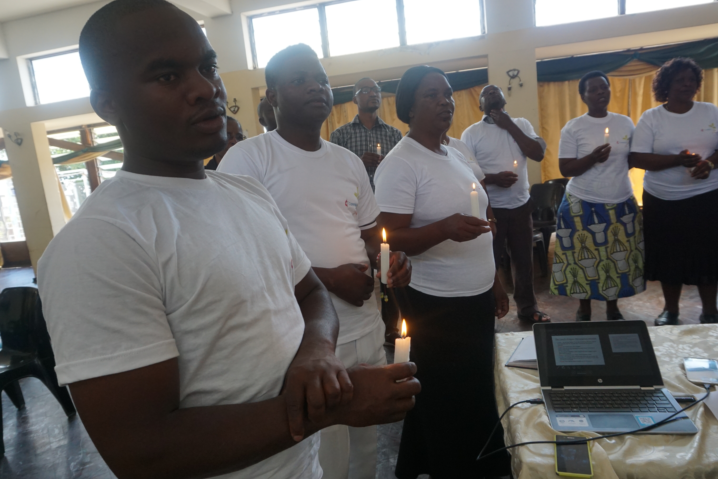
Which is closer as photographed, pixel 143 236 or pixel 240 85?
pixel 143 236

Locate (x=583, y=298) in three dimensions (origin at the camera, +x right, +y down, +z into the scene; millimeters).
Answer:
(1608, 420, 3261)

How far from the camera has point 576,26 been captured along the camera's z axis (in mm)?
5491

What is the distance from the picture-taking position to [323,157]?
5.38ft

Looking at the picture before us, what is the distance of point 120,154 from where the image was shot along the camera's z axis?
910cm

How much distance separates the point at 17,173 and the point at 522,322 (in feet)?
27.5

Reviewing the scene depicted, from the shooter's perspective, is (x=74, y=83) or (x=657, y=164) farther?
(x=74, y=83)

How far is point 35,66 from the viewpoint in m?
7.53

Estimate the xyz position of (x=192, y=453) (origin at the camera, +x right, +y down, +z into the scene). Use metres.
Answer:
(-0.23, 0.30, 0.63)

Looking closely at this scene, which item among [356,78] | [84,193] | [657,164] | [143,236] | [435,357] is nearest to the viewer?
[143,236]

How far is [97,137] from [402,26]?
22.7ft

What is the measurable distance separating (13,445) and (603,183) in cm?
416

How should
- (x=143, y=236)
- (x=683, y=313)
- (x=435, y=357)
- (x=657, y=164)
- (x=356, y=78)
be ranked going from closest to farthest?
(x=143, y=236) < (x=435, y=357) < (x=657, y=164) < (x=683, y=313) < (x=356, y=78)

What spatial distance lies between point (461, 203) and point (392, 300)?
1362 millimetres

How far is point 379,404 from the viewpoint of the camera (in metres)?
0.68

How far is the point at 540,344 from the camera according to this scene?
4.14 feet

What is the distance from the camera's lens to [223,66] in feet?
20.9

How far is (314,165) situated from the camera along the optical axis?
1.60 metres

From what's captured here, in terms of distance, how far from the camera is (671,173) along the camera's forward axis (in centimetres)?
305

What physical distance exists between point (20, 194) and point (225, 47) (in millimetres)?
4618

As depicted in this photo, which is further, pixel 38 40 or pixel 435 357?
pixel 38 40

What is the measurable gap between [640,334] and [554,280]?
7.33 ft

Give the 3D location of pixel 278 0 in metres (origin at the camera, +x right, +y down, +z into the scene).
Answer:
(-1.10, -3.26, 6.18)
